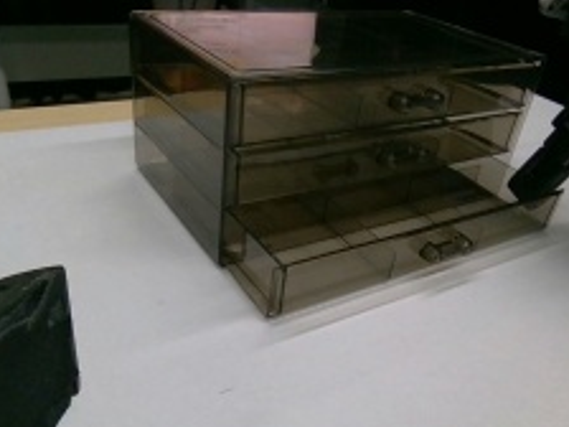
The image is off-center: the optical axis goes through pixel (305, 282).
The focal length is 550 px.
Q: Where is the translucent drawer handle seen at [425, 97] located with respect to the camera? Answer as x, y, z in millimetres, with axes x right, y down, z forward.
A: (70, -107, 319)
